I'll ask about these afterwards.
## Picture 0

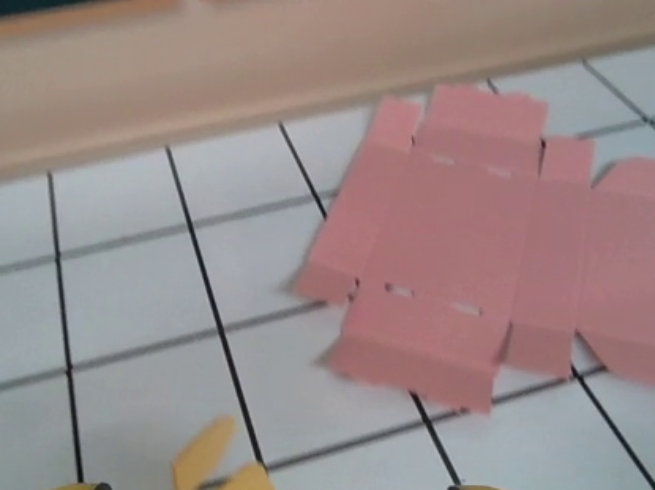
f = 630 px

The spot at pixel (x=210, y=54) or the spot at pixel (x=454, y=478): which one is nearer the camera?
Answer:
spot at pixel (x=454, y=478)
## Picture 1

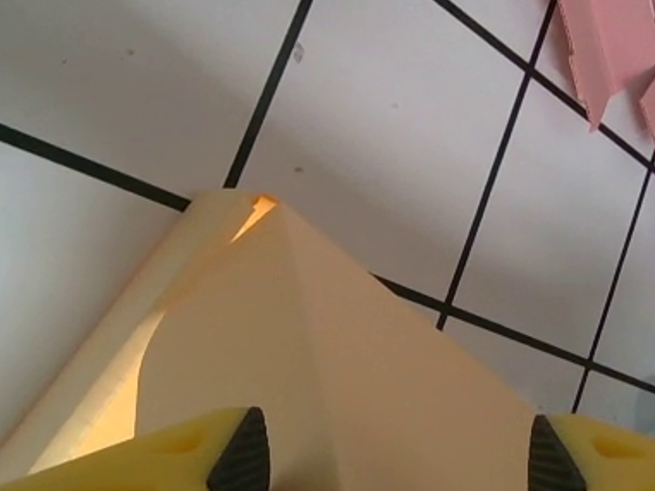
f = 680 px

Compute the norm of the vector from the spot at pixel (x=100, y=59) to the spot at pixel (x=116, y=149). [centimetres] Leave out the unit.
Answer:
2.4
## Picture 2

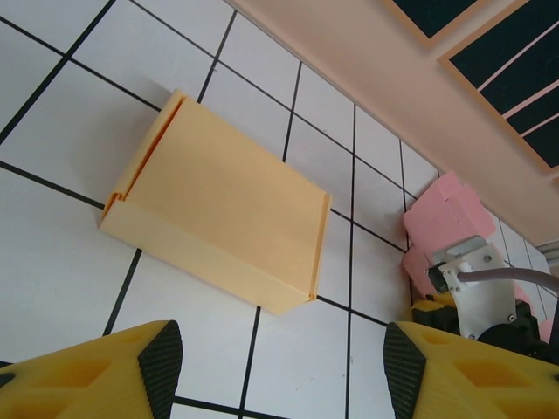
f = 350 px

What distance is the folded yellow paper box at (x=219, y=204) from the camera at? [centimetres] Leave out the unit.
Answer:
23.2
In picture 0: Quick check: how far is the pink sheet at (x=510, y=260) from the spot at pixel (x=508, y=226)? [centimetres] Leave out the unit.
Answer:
3.4
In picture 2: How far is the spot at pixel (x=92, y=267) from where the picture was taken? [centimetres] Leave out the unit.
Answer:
21.0
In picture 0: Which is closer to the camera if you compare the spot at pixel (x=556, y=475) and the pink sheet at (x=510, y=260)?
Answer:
spot at pixel (x=556, y=475)
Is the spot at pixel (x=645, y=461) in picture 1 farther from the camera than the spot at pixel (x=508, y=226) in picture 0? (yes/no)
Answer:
No
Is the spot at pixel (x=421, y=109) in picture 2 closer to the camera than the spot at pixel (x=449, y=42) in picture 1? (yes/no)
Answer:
No
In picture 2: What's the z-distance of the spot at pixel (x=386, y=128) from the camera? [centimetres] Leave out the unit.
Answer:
52.0
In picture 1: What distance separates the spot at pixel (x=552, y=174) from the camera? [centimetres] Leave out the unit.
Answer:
27.8
